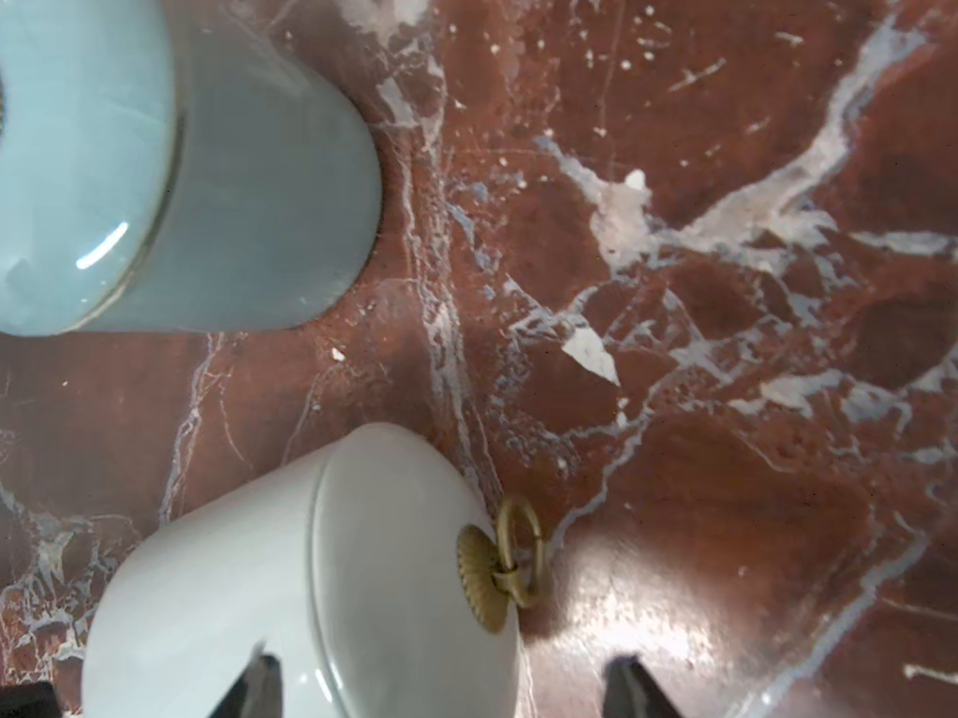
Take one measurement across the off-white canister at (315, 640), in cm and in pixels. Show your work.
Real span ≈ 8.6 cm
Opposite edges: (83, 703), (468, 600)
Apparent span = sqrt((468 - 83)^2 + (703 - 600)^2) = 399 px
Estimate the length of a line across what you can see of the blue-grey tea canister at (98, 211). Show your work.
Real span ≈ 7.6 cm
Opposite edges: (14, 334), (232, 18)
Apparent span = sqrt((232 - 14)^2 + (334 - 18)^2) = 384 px
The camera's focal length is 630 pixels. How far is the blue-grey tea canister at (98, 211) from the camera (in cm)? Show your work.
Distance = focal length * real span / apparent span = 630 * 7.6 / 384 = 12.5 cm
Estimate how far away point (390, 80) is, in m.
0.193
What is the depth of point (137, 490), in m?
0.232
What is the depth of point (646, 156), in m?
0.163
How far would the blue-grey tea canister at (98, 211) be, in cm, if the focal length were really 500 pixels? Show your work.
Distance = focal length * real span / apparent span = 500 * 7.6 / 384 = 9.9 cm
